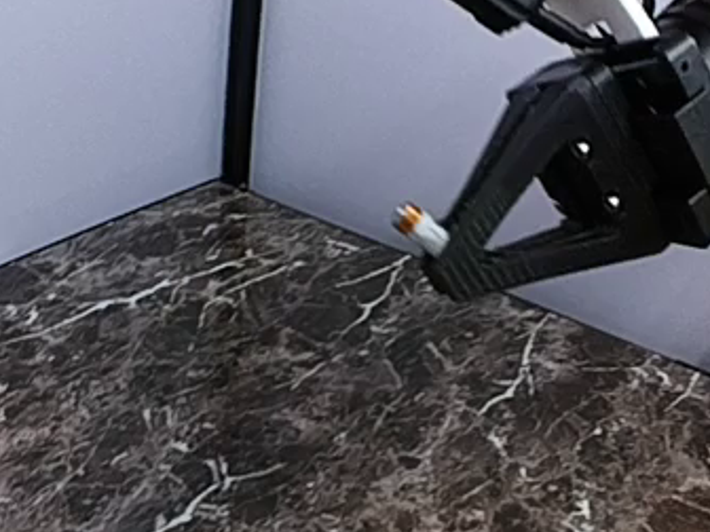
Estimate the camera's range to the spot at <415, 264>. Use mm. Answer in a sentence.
The spot at <415, 264> has a depth from the camera of 804 mm.
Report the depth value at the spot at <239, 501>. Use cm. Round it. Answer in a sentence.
The spot at <239, 501> lies at roughly 47 cm from the camera.
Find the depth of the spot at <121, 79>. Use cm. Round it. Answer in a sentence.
The spot at <121, 79> sits 80 cm from the camera.
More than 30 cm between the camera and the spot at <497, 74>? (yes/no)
Yes.
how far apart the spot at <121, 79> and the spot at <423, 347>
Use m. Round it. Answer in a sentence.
The distance separating the spot at <121, 79> and the spot at <423, 347> is roughly 0.46 m.
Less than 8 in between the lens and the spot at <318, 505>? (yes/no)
No.
